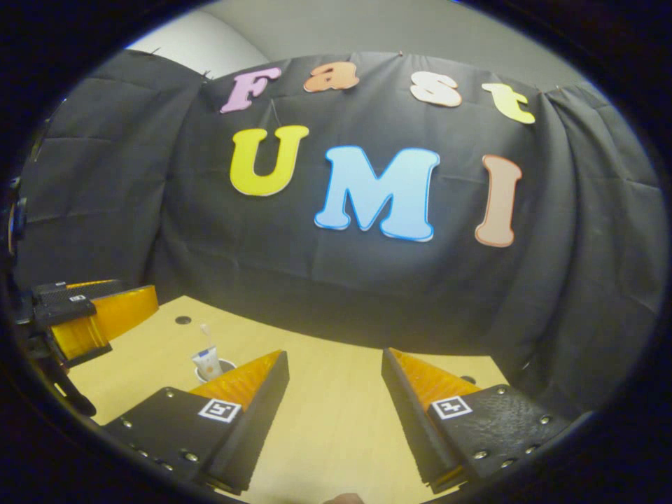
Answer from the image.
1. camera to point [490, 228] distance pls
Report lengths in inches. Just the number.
20.7
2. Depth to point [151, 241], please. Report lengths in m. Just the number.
0.791
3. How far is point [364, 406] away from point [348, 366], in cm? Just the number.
14.1
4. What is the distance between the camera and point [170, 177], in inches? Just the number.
32.7
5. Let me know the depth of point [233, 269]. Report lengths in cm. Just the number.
75.1
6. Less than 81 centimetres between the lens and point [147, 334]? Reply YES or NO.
YES
